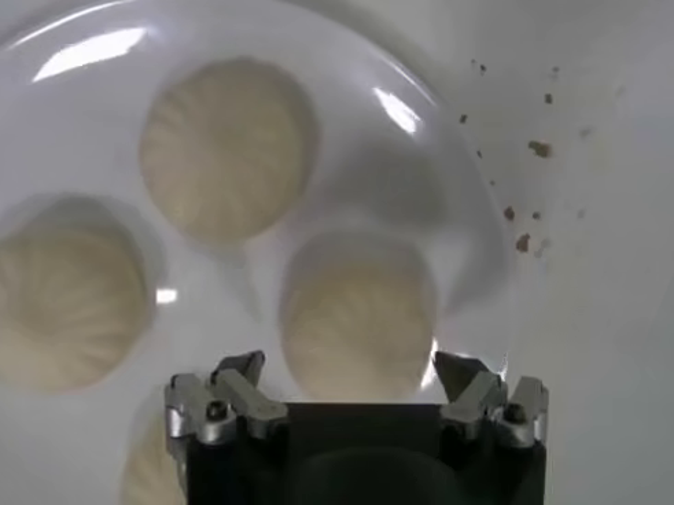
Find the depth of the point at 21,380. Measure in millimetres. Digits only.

225

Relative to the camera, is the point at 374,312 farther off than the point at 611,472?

no

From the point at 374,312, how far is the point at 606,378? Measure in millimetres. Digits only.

157

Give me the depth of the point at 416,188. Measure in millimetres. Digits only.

244

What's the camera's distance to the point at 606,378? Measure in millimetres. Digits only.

281

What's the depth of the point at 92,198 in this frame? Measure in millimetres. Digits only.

225

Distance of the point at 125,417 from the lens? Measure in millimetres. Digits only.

239

